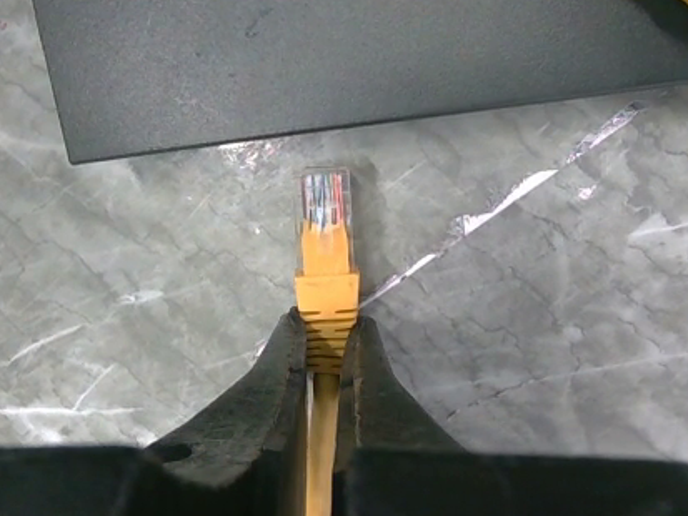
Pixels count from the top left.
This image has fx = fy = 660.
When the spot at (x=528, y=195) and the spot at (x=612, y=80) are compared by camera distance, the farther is the spot at (x=528, y=195).
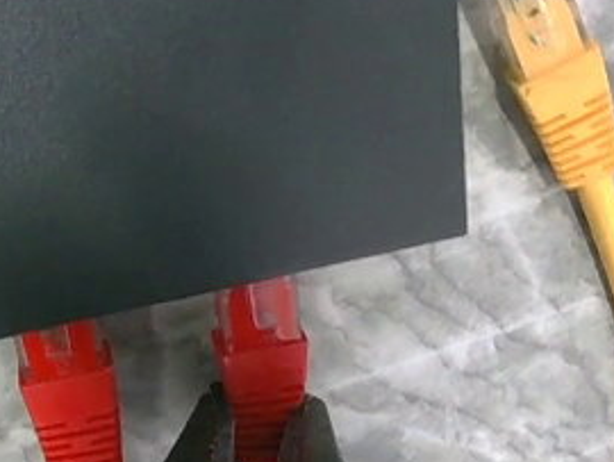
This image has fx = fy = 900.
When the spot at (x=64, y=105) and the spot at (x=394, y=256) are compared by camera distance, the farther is the spot at (x=394, y=256).
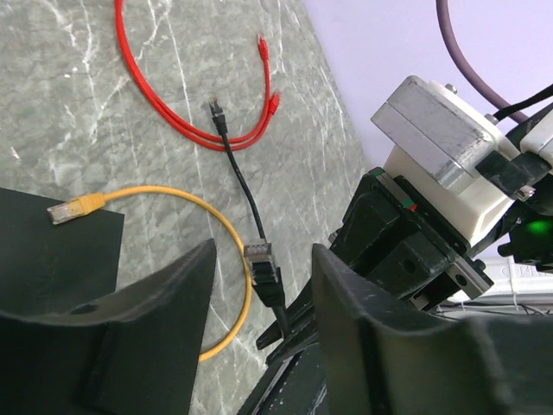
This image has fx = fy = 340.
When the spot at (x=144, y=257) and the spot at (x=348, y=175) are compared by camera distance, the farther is the spot at (x=348, y=175).
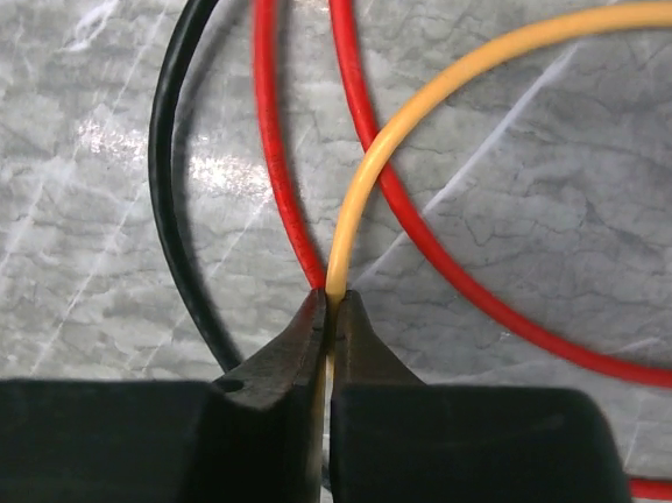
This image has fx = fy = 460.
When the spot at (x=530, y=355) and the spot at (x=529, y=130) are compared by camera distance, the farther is the spot at (x=530, y=355).
